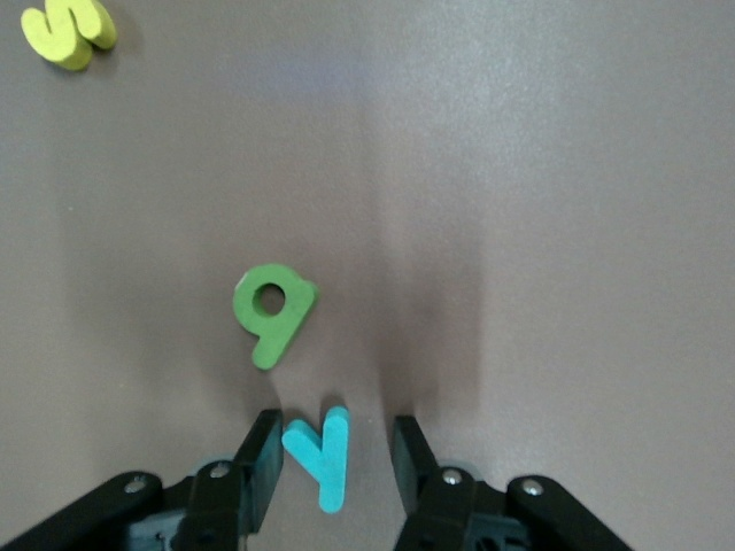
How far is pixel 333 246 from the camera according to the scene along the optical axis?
14.9 cm

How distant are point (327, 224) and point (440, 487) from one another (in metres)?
0.086

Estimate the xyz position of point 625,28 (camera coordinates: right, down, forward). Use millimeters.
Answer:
(79, -78, 137)

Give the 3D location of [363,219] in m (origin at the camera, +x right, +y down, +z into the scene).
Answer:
(-0.002, -0.019, 0.147)

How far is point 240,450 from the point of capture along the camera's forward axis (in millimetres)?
131

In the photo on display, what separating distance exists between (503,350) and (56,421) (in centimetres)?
16.2

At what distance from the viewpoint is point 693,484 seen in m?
0.151

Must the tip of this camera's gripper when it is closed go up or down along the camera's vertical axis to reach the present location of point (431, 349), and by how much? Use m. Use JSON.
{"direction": "up", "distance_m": 0.035}

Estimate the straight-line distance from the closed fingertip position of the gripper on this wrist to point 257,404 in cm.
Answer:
3.3

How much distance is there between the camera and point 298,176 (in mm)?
147

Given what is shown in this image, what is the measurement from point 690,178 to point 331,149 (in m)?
0.116

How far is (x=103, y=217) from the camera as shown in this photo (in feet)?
0.498

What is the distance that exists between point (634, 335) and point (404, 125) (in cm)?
10.3

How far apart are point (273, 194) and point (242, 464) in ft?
0.274

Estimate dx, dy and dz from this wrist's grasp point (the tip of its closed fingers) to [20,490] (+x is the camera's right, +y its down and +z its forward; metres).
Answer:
(-0.120, 0.020, 0.001)

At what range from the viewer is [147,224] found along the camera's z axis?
151mm

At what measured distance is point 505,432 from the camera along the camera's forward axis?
0.500 ft

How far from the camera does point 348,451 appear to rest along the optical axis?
156mm

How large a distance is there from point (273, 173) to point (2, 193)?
96 mm

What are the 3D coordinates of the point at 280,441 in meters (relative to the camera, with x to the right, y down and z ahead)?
(-0.031, 0.057, 0.155)

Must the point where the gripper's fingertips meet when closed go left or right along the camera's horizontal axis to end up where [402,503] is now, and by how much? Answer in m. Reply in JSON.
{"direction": "right", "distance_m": 0.021}

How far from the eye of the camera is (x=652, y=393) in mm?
148
